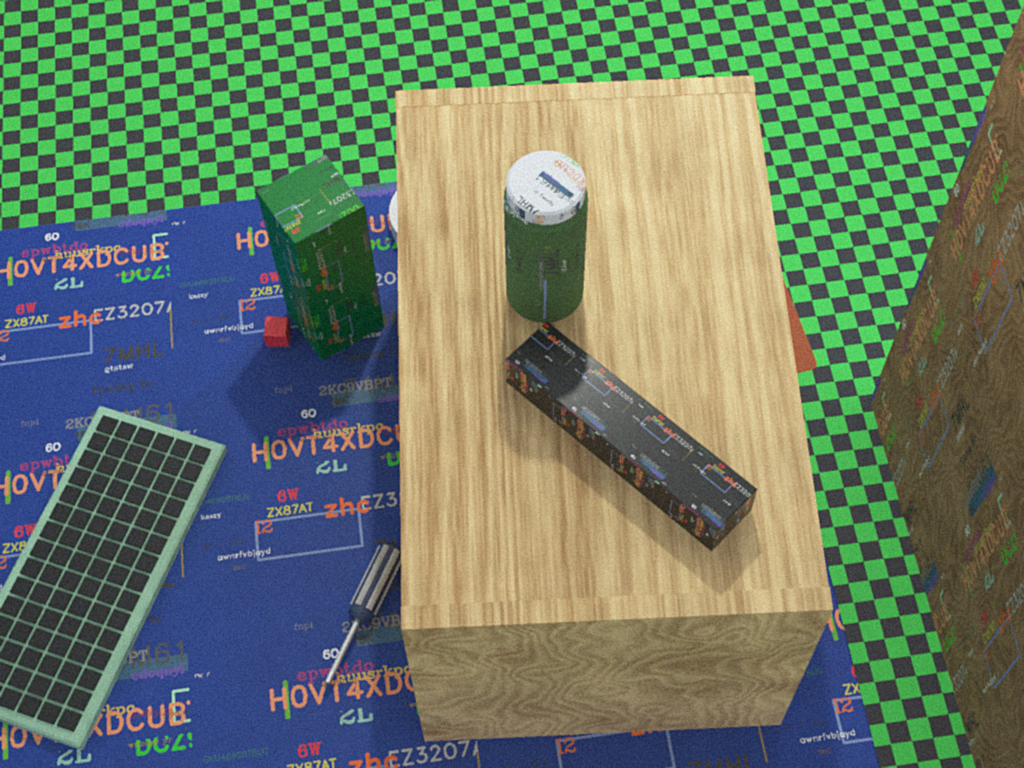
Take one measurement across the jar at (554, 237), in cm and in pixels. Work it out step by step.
True span ≈ 5.8 cm
Edges: (504, 237), (585, 237)
Apparent span = 585 - 504 = 81 px
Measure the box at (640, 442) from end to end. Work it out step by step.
True span ≈ 20.7 cm
Edges: (521, 344), (738, 523)
Apparent span = √((738 - 521)² + (523 - 344)²) = 281 px
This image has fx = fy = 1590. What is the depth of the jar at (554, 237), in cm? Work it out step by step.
Distance from the camera = focal length · true span / apparent span = 1590 · 5.8 / 81 = 113.9 cm
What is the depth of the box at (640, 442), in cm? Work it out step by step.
Distance from the camera = focal length · true span / apparent span = 1590 · 20.7 / 281 = 117.1 cm
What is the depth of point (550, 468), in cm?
117.7
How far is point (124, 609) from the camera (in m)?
1.404
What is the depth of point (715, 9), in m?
2.628
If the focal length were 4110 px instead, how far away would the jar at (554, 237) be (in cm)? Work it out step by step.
Distance from the camera = focal length · true span / apparent span = 4110 · 5.8 / 81 = 294.3 cm
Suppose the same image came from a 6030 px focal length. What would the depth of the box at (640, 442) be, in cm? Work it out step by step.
Distance from the camera = focal length · true span / apparent span = 6030 · 20.7 / 281 = 444.2 cm
